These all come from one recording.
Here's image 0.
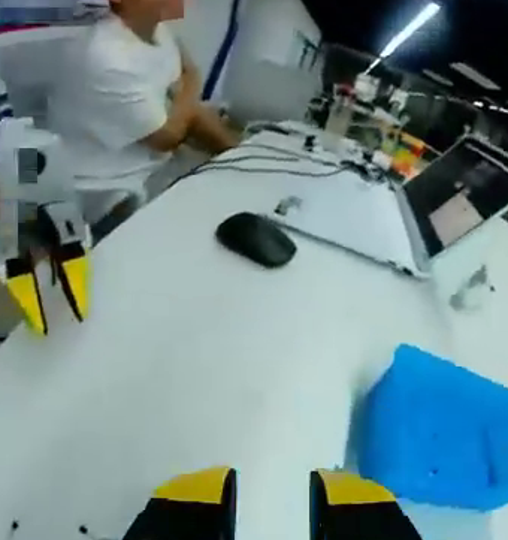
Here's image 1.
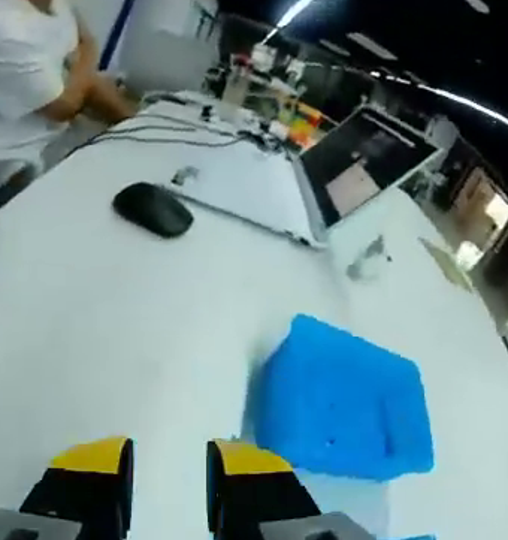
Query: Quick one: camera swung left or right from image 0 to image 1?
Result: right
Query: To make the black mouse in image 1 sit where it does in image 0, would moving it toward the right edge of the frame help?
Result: yes
